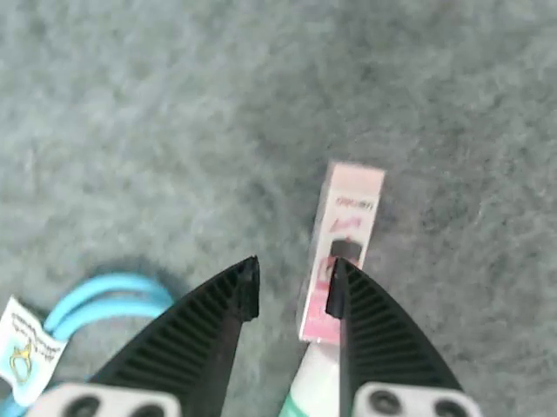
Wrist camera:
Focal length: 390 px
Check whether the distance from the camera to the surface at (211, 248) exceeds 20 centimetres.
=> No
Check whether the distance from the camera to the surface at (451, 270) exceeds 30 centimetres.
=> No
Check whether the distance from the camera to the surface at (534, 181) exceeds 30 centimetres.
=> No
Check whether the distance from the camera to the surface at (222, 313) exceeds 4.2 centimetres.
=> Yes
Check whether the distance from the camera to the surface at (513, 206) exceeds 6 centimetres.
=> Yes
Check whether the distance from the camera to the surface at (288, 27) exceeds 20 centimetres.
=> No
